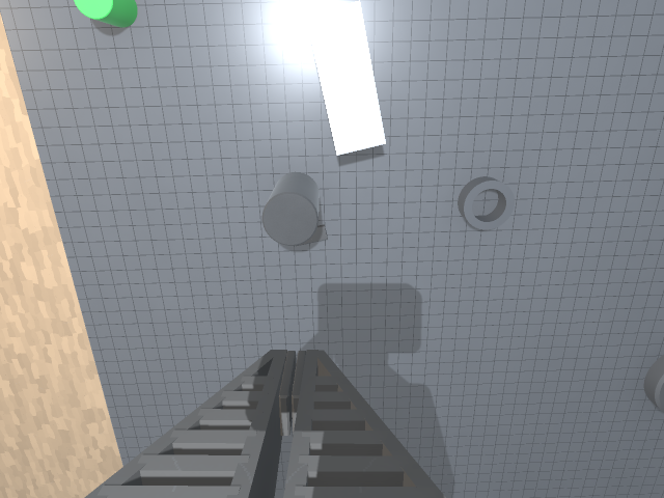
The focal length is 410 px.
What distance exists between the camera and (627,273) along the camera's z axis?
0.436m

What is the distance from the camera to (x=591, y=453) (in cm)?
52.5

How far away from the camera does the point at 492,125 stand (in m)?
0.380

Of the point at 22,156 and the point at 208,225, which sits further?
the point at 22,156

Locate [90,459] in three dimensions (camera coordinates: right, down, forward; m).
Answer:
(-0.791, 0.689, 1.360)

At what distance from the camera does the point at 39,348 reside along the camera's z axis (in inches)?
47.49

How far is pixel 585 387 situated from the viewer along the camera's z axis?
0.488m

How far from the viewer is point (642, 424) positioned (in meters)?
0.510

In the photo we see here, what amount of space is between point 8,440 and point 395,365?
4.847ft

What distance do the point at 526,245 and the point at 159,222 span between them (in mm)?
369

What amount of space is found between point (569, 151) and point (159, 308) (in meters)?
0.437

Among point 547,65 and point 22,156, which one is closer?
point 547,65

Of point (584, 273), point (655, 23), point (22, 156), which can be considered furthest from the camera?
point (22, 156)

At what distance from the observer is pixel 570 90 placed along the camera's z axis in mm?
370

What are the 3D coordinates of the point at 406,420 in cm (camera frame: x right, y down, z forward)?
(9.0, 20.7, 50.0)

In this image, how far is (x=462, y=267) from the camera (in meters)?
0.430

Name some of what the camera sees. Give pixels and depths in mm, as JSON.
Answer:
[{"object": "block", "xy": [347, 77], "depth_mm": 308}, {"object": "cylinder", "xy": [292, 210], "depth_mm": 317}]

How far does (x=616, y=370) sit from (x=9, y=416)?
63.29 inches
